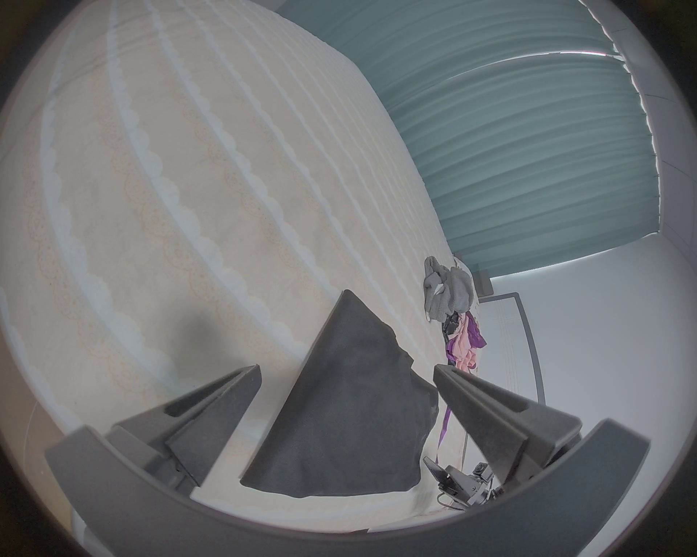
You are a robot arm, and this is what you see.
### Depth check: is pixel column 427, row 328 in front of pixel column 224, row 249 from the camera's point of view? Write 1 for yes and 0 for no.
0

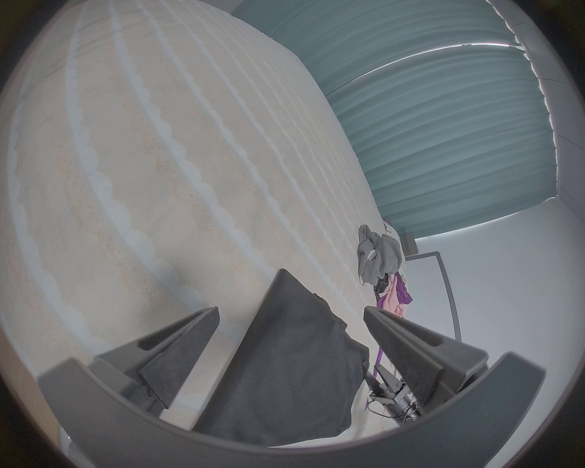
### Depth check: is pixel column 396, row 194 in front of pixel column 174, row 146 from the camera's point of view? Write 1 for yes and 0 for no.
0

